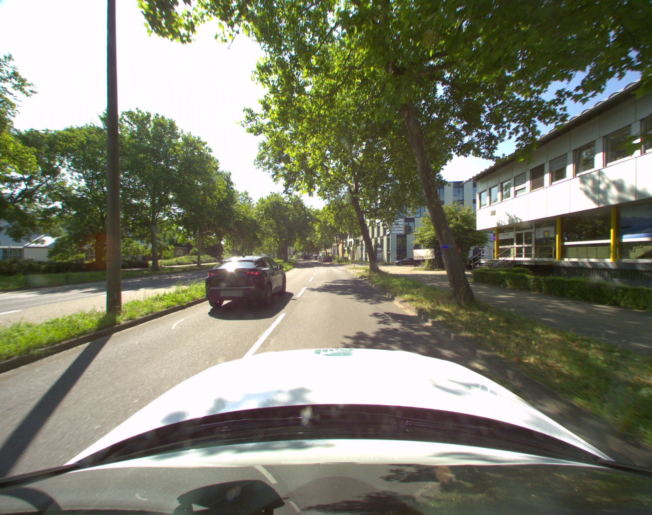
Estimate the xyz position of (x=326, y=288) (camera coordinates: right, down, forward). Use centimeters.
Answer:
(-18, 160, 1210)

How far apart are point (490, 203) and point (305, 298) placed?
19.7 m

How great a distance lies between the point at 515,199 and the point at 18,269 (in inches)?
1638

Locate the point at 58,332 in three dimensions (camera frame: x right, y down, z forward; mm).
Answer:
(-5107, 1421, 4579)

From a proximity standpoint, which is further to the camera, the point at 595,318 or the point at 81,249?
the point at 81,249

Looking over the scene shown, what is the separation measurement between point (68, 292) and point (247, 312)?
43.4 feet

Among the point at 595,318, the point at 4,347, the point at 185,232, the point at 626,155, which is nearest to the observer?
the point at 626,155

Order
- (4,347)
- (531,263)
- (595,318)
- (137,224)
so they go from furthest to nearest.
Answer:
(137,224)
(531,263)
(595,318)
(4,347)

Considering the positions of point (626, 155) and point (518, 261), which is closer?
point (626, 155)

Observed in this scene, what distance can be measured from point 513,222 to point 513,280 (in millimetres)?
8957

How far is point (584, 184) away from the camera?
1284 centimetres

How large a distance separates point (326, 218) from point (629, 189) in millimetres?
43639

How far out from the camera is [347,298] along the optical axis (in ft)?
29.9

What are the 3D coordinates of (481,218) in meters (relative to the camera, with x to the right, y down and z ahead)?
(13.78, -3.37, 22.31)

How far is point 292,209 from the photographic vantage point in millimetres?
51033

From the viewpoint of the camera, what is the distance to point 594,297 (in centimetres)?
800

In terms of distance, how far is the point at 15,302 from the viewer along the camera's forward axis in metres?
9.95

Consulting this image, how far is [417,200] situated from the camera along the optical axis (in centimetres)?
2193

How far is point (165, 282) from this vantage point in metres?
17.2

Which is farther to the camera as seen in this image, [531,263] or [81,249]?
[81,249]

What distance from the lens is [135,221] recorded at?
31991 mm

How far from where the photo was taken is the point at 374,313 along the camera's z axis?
21.6ft

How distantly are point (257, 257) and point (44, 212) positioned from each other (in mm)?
39572
